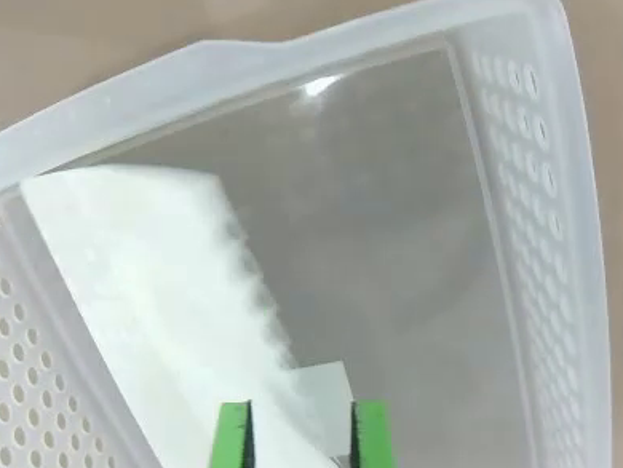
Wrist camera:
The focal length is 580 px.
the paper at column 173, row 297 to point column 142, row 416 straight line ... 0.065 metres
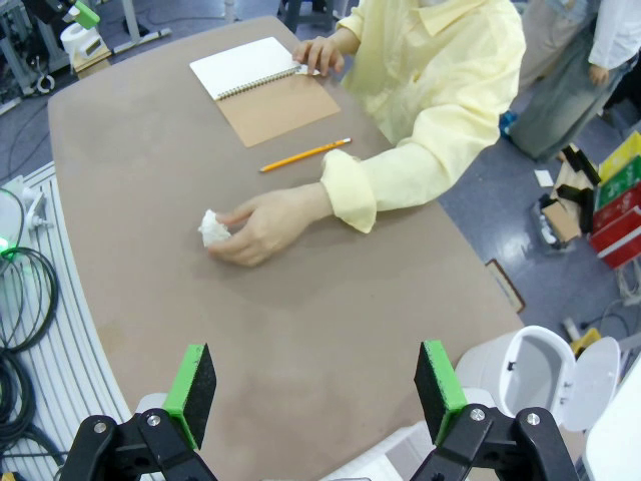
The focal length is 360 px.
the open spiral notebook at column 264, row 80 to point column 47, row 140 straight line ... 1.677 metres
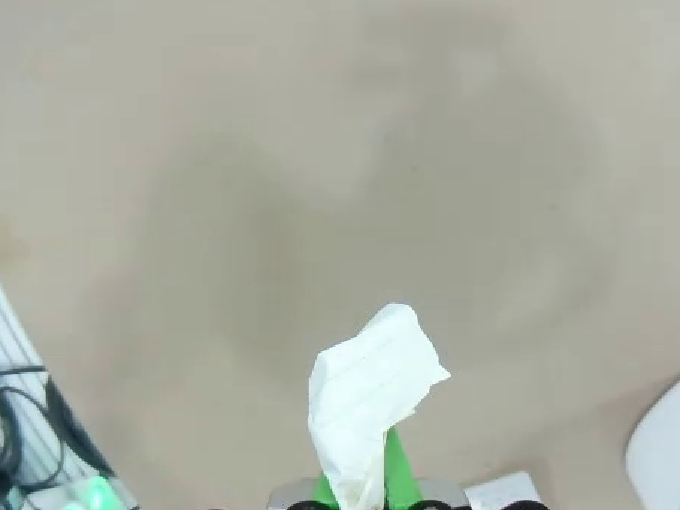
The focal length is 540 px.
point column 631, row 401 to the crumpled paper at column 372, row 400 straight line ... 0.316 metres
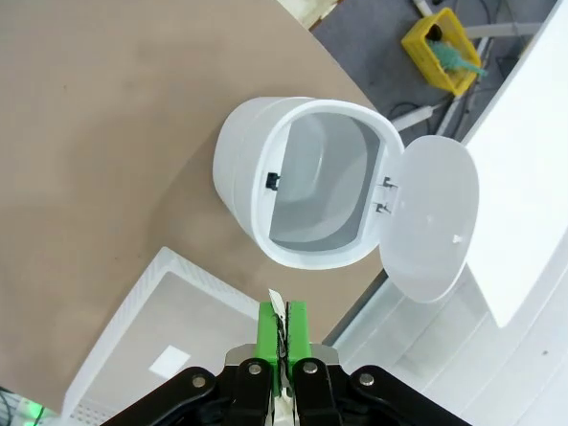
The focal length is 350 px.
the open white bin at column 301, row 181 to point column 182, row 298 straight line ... 0.193 metres
